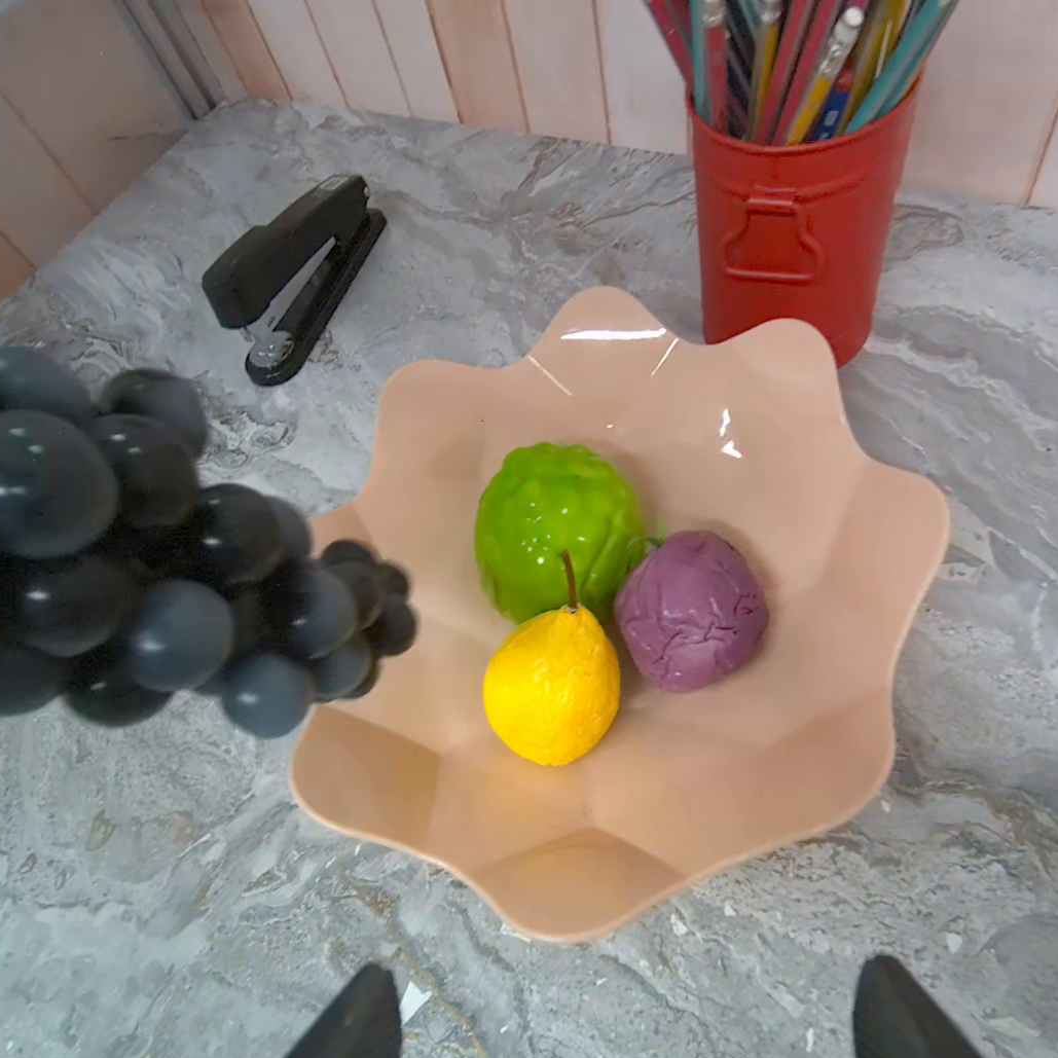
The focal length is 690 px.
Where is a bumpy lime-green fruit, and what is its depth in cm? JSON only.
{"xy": [561, 527], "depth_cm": 25.6}
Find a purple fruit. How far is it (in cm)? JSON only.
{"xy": [693, 610], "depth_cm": 24.6}
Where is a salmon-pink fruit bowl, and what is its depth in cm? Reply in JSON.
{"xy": [854, 512], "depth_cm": 26.6}
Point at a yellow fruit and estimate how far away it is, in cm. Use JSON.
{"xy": [554, 690], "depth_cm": 24.5}
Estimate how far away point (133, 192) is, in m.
0.569
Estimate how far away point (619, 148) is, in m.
0.483
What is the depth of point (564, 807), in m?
0.256
